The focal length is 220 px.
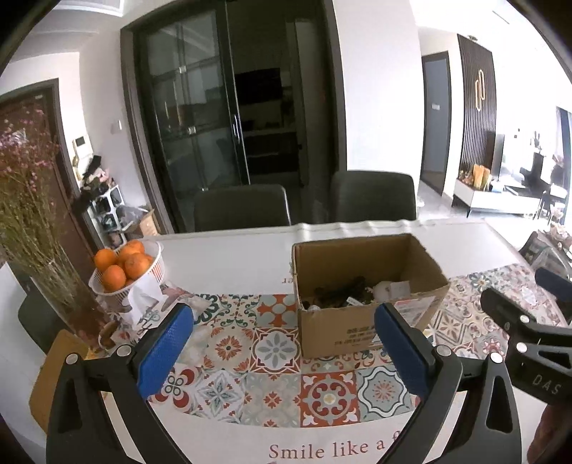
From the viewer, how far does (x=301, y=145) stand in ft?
5.186

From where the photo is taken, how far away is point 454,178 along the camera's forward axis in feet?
7.031

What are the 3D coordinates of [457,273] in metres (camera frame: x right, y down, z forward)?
(0.479, 0.084, 0.464)

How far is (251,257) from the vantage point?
24.64 inches

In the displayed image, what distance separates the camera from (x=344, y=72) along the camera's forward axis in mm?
1046

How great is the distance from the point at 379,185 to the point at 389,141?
0.747 meters

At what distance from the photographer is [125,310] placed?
0.324m

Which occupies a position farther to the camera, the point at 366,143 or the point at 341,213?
the point at 366,143

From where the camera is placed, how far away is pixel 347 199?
0.865m

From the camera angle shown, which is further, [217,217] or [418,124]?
[418,124]

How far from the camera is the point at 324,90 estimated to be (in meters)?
1.302

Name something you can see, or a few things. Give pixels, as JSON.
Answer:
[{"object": "glass vase", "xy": [68, 296]}]

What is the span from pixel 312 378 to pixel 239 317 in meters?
0.207

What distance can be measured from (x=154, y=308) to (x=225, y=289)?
0.189 metres

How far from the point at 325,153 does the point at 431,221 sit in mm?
1116

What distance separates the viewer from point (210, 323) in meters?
0.441

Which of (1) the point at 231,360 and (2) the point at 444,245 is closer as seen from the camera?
(1) the point at 231,360

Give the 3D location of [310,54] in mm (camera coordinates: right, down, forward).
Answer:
(191, -1365, 1146)
